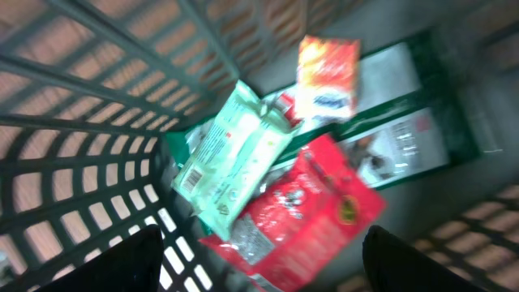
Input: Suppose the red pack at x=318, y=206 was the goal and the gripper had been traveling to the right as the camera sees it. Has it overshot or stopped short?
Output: stopped short
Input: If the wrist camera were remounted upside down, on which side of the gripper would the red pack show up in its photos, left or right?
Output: left
